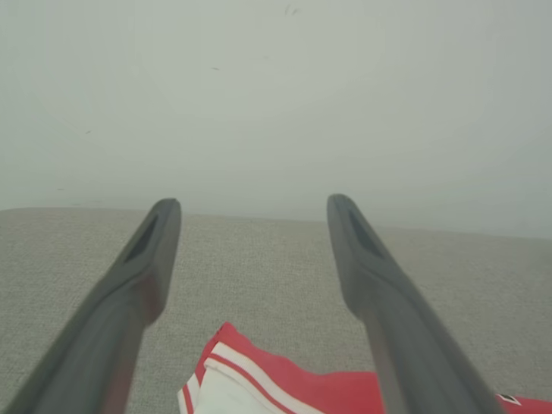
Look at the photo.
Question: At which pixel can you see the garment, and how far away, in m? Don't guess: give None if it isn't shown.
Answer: (x=274, y=404), 0.244 metres

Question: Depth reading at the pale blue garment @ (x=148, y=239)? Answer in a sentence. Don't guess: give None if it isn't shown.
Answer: None

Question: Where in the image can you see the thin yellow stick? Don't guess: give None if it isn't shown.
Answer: None

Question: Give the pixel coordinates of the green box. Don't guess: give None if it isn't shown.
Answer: None

